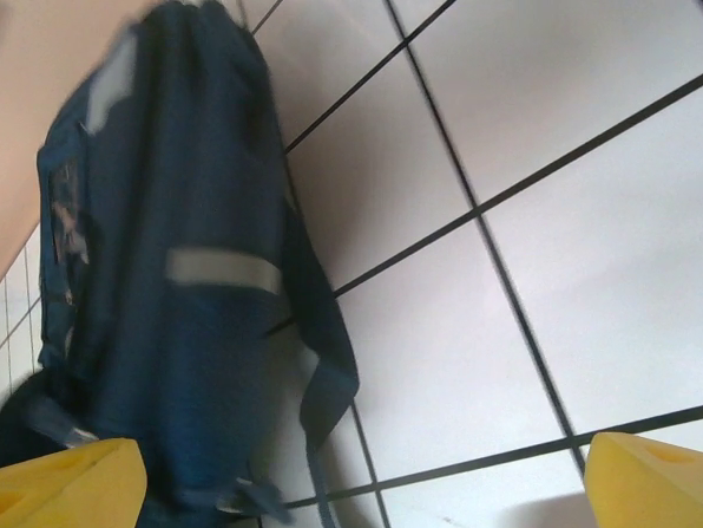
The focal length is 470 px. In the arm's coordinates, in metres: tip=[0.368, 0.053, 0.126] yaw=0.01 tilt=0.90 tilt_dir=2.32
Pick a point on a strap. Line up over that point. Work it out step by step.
Strap: pixel (323, 390)
Where the gripper would land: (556, 408)
Gap right in the picture: about -0.122 m
Gap up in the picture: about 0.004 m
Picture right, in the arm's axes = (cos(yaw), sin(yaw)) = (cos(0.01), sin(0.01)) = (1.000, 0.010)
Picture up, in the arm's axes = (-sin(yaw), cos(yaw)) = (-0.010, 1.000)
Move = gap right * picture right + gap up * picture up = -0.122 * (1.000, 0.010) + 0.004 * (-0.010, 1.000) = (-0.122, 0.003) m
Goal = tip + move = (0.368, 0.053) + (-0.122, 0.003) = (0.246, 0.056) m
Length of the move = sqrt((-0.122)^2 + 0.003^2) = 0.122 m
Lined up already (within 0.02 m)? 0.122 >= 0.02, so no
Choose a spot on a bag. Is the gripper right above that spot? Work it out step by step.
Bag: pixel (153, 271)
Where the gripper would land: (556, 408)
Gap right in the picture: about -0.115 m
Gap up in the picture: about 0.057 m
Picture right, in the arm's axes = (cos(yaw), sin(yaw)) = (cos(0.01), sin(0.01)) = (1.000, 0.010)
Picture up, in the arm's axes = (-sin(yaw), cos(yaw)) = (-0.010, 1.000)
Move = gap right * picture right + gap up * picture up = -0.115 * (1.000, 0.010) + 0.057 * (-0.010, 1.000) = (-0.116, 0.056) m
Goal = tip + move = (0.368, 0.053) + (-0.116, 0.056) = (0.252, 0.109) m
Length of the move = sqrt((-0.116)^2 + 0.056^2) = 0.129 m
Lined up (within 0.02 m)? 0.129 >= 0.02, so no
